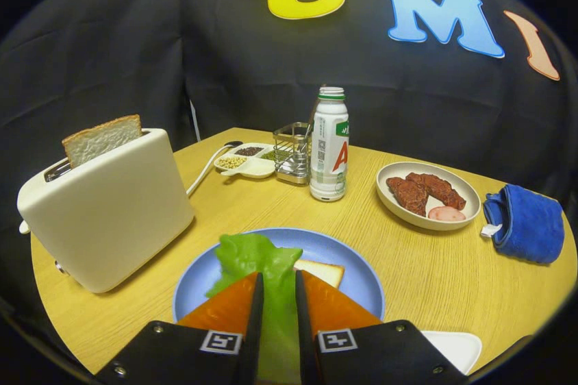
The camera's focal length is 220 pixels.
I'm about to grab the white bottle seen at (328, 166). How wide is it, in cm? 6
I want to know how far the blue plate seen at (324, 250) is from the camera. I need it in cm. 26
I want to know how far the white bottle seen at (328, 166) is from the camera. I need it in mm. 349
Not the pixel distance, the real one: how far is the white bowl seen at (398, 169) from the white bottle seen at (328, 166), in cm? 19
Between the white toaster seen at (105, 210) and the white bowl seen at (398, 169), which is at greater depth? white bowl
